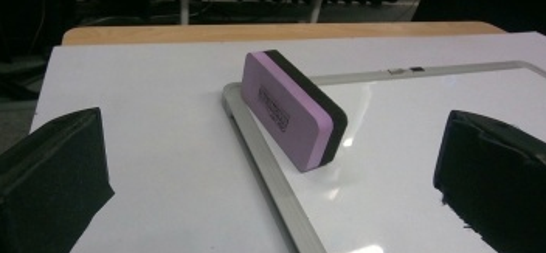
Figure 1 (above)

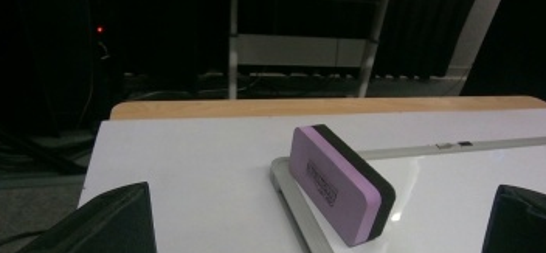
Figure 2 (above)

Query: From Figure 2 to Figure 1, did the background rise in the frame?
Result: Yes
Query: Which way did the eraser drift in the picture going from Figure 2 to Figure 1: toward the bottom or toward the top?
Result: Toward the top
